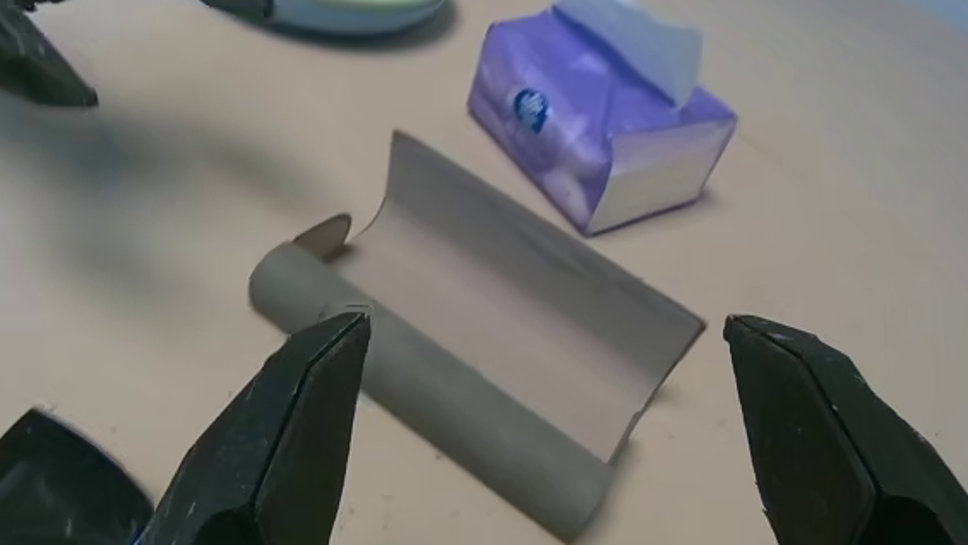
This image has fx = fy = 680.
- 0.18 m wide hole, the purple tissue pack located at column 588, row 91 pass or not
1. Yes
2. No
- 1
